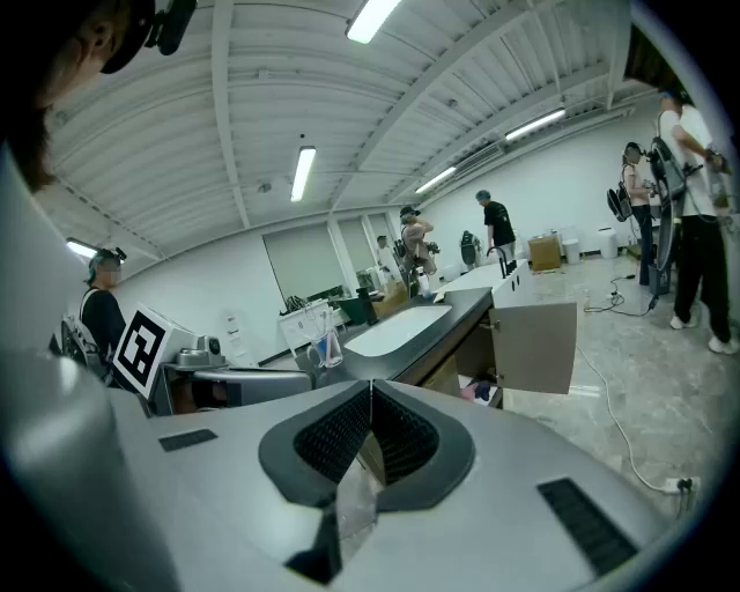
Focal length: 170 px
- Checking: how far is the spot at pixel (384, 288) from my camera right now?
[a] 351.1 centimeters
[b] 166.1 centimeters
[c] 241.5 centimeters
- a
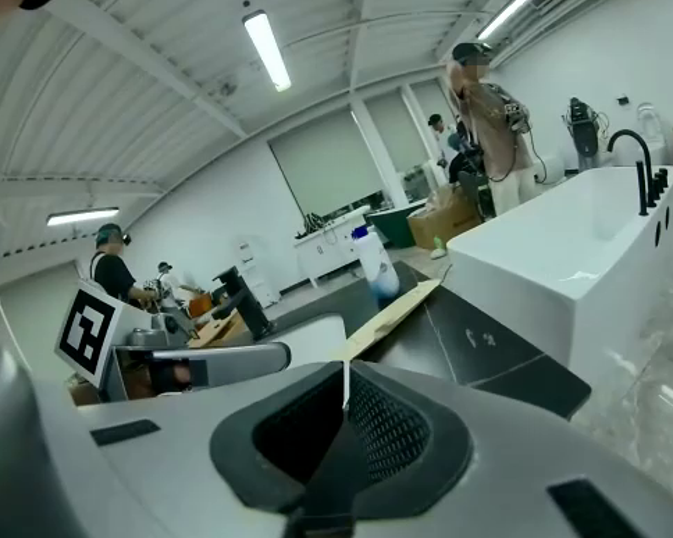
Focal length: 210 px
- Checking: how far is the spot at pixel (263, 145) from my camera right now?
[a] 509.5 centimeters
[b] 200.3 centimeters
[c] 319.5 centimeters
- c
